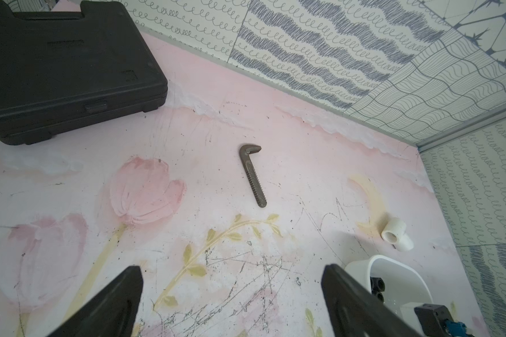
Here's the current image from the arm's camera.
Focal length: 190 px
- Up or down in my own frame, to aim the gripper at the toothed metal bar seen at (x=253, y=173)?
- Down.
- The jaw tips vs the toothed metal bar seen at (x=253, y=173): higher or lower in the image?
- Lower.
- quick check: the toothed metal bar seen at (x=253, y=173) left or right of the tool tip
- Right.
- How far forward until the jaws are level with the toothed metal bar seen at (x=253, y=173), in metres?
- 0.31 m.
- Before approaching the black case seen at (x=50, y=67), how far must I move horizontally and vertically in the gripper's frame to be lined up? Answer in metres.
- Left by 0.27 m / up by 0.08 m.
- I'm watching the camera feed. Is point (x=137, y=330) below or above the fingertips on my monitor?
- Below.
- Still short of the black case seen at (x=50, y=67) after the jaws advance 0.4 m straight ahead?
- No.
